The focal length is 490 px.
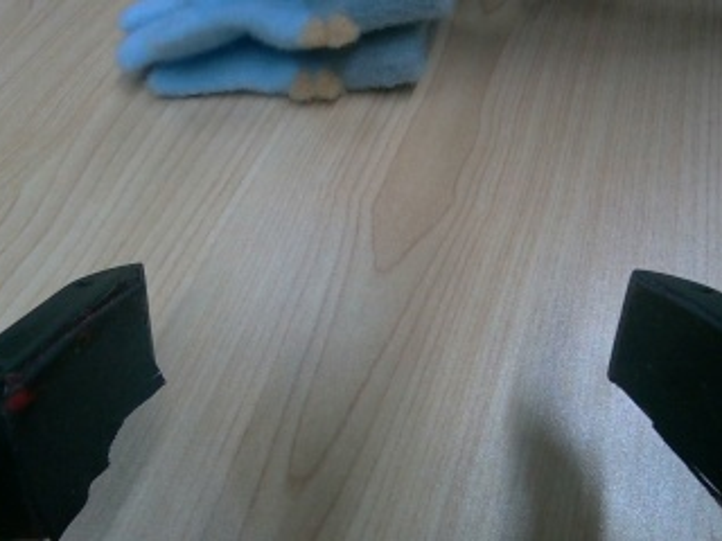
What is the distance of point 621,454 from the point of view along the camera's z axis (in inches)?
4.20

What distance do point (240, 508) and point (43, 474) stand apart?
0.177ft

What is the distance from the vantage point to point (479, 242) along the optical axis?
0.139 meters

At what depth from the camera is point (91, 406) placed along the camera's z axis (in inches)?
2.74

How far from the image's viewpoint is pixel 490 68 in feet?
0.588

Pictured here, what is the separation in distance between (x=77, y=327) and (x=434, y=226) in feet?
0.328

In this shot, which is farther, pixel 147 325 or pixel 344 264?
pixel 344 264

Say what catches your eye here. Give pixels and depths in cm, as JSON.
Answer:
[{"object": "stacked gloves", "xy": [274, 50], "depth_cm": 17.2}]

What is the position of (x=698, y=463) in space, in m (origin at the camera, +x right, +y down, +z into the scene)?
(0.051, 0.029, 0.076)

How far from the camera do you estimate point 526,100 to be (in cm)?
16.9

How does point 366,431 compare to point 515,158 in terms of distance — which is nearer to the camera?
point 366,431

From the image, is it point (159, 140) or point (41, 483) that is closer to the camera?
point (41, 483)

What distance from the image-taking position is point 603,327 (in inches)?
4.83

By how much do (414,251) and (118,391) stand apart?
8.6cm

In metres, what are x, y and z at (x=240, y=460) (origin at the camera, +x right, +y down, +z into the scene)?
(-0.028, 0.044, 0.111)

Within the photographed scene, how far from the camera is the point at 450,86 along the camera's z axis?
0.175 metres

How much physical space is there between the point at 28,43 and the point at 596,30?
242mm

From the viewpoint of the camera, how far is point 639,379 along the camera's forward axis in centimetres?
8.7
